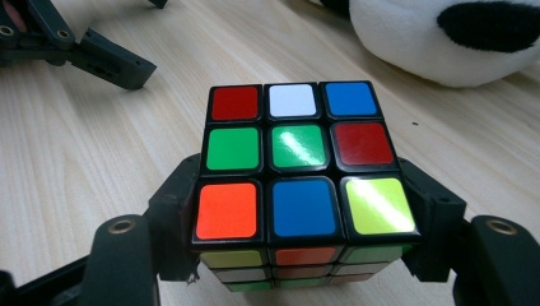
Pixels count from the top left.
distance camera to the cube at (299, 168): 2.6 in
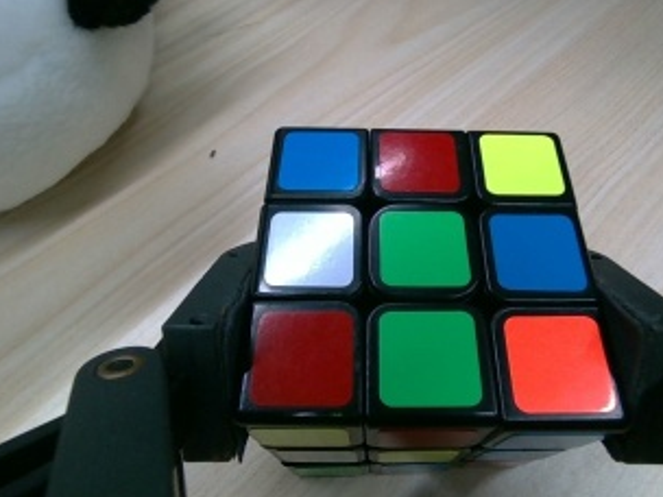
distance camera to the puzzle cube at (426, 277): 2.7 in
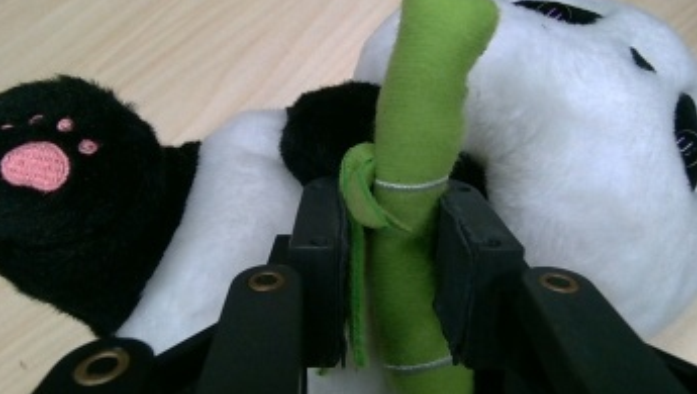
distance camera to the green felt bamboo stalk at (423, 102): 3.3 in
